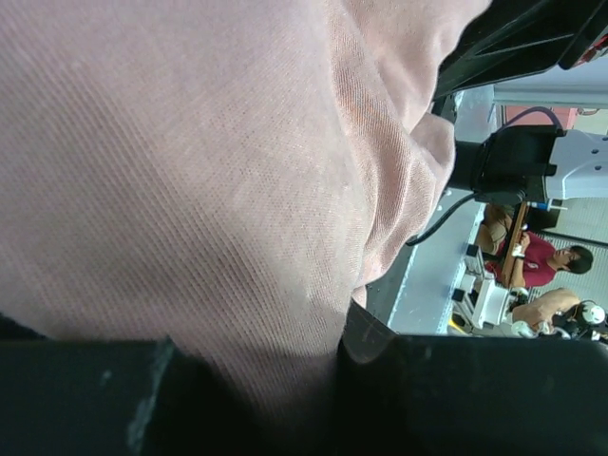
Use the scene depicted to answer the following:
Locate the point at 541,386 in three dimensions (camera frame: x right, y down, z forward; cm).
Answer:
(2.0, 1.3, 3.2)

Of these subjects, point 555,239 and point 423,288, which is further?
point 555,239

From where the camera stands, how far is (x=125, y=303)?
6.8 centimetres

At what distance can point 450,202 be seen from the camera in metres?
0.567

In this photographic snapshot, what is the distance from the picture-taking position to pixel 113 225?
67mm

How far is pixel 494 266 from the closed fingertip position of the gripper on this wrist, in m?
3.037

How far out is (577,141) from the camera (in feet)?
1.285

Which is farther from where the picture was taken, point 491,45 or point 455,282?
point 455,282

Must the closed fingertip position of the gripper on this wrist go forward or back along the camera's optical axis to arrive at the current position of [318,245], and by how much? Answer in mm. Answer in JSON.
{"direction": "back", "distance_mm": 62}

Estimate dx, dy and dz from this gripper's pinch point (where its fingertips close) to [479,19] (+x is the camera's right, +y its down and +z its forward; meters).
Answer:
(0.082, -0.113, 0.017)

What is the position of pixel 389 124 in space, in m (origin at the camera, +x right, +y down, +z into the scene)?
(0.030, -0.037, 0.132)

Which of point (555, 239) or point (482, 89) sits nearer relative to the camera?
point (482, 89)

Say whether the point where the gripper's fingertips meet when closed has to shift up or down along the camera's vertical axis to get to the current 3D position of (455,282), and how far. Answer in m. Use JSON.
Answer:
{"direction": "down", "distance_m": 0.105}

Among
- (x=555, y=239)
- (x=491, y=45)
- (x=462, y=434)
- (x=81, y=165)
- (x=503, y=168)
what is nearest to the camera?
(x=462, y=434)

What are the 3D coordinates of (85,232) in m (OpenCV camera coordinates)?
(-0.040, 0.000, 0.067)

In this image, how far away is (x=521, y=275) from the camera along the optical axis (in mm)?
2765

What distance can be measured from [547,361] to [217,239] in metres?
0.055

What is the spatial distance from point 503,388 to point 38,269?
0.074 meters

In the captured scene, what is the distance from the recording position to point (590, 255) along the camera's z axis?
275.4cm

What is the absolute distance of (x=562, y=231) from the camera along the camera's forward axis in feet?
10.251

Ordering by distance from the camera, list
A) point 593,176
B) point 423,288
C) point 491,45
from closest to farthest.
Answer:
point 491,45 < point 593,176 < point 423,288

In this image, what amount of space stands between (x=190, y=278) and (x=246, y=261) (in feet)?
0.036

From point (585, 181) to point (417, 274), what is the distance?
0.890 ft

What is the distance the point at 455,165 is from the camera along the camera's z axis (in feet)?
1.529

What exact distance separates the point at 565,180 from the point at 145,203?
0.446 metres

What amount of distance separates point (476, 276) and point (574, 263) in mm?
2367

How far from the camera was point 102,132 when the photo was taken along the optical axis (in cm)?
6.6
